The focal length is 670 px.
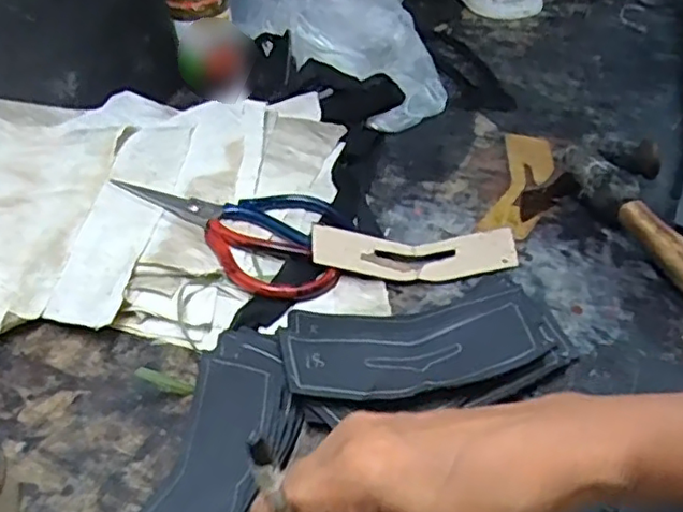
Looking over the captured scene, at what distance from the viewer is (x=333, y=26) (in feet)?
2.300

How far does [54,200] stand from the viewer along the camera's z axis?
1.669ft

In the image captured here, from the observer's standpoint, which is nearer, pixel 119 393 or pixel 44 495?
pixel 44 495

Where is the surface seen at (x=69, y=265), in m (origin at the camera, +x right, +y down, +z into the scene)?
(-0.191, 0.007, 0.465)

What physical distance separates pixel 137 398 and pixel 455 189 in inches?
11.41

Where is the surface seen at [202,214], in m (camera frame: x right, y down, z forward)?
(-0.105, -0.032, 0.501)

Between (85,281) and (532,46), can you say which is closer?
(85,281)

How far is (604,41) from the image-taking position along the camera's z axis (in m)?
0.706

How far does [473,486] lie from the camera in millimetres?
239

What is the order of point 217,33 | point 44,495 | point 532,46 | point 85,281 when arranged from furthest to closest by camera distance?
point 532,46 → point 217,33 → point 85,281 → point 44,495

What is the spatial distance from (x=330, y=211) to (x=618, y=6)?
49.1 cm

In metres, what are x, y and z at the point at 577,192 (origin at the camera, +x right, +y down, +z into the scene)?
(0.178, -0.048, 0.511)

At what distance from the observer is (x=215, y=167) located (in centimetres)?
53.9

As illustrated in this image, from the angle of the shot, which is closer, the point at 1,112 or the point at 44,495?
the point at 44,495

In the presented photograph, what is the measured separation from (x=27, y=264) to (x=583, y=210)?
0.410 metres

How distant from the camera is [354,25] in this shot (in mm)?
696

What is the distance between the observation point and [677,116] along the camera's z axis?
60.3 centimetres

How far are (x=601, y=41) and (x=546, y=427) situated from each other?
564 millimetres

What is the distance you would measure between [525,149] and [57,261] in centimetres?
38.4

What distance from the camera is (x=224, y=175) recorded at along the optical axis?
1.755ft

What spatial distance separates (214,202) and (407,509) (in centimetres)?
32.6

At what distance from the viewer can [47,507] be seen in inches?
14.05

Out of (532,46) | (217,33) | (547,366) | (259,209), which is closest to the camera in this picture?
(547,366)
